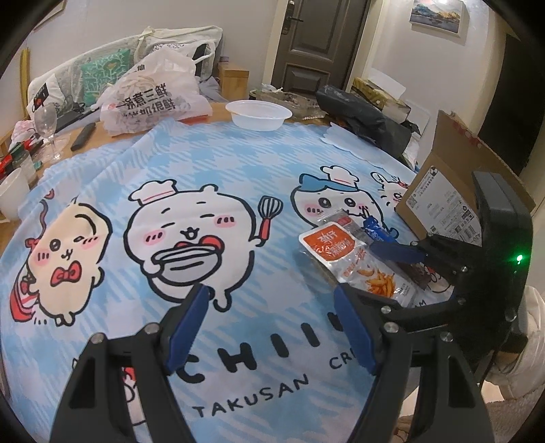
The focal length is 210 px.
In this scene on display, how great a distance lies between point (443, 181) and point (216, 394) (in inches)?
12.74

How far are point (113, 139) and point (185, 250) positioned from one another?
1.136 feet

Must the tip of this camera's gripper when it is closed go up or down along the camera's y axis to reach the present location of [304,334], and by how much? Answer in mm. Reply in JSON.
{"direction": "down", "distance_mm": 48}

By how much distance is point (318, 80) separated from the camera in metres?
1.713

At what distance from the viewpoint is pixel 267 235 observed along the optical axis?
0.700 ft

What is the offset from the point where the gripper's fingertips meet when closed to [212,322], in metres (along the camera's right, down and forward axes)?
(-0.046, 0.036, 0.015)

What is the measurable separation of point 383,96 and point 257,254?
481 millimetres

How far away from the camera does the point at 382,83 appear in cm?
40.0

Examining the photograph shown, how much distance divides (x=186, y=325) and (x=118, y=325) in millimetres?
106

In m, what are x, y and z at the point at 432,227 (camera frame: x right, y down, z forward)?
(0.220, -0.005, 0.225)

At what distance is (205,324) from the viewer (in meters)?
0.143

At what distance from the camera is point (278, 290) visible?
174 millimetres

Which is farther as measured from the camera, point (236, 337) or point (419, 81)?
point (419, 81)

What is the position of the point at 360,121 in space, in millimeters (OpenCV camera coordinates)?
(208, -256, 411)

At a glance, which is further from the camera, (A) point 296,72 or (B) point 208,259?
(A) point 296,72

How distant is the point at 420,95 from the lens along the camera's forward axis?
114.8 centimetres

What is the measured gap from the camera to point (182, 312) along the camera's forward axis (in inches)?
3.07

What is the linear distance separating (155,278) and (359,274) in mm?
184

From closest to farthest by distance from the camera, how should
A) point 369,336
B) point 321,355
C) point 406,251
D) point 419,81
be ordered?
point 369,336 < point 321,355 < point 406,251 < point 419,81

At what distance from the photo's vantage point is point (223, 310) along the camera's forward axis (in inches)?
6.06

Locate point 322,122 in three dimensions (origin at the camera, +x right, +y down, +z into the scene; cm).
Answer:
(13.8, -29.8, 50.7)

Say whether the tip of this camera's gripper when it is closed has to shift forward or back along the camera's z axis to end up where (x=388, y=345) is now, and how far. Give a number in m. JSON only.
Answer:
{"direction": "back", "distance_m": 0.070}

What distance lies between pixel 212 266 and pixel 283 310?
73mm

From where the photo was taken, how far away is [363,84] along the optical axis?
0.424 meters

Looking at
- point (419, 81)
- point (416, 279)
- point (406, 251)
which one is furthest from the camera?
point (419, 81)

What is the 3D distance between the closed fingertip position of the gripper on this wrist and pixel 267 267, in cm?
5.8
